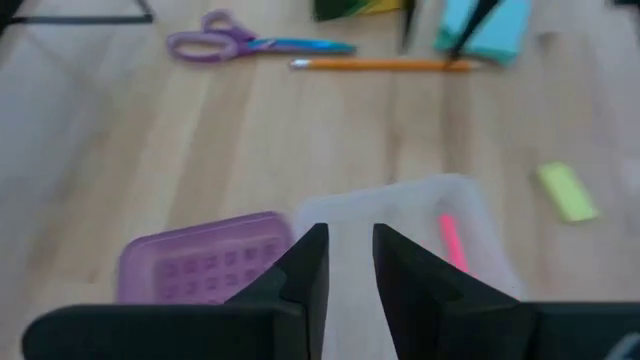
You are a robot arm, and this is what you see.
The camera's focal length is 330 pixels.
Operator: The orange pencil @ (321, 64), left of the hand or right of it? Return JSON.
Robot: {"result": "left"}
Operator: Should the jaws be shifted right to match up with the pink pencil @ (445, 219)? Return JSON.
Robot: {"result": true}
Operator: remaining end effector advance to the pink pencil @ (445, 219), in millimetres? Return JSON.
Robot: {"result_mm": 135}
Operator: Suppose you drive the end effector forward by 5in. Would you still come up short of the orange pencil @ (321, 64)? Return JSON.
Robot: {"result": true}
